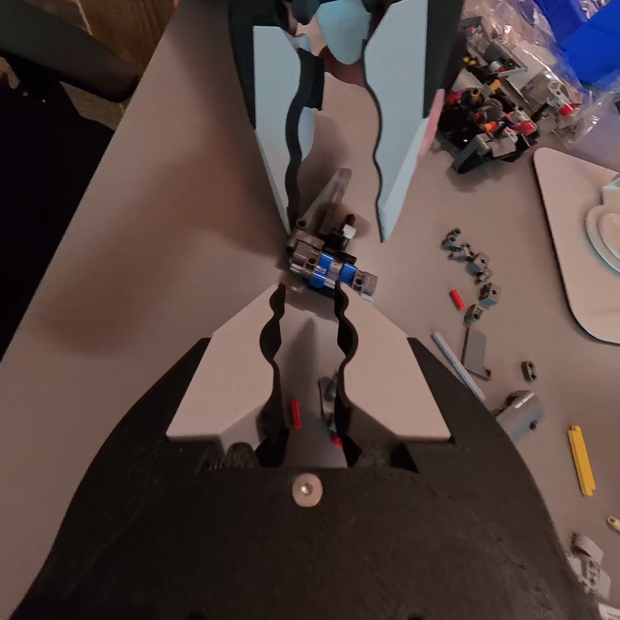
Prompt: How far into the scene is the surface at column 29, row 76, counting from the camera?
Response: 379 mm

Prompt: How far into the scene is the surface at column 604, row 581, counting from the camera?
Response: 157 mm

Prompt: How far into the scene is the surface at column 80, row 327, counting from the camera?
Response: 140 mm

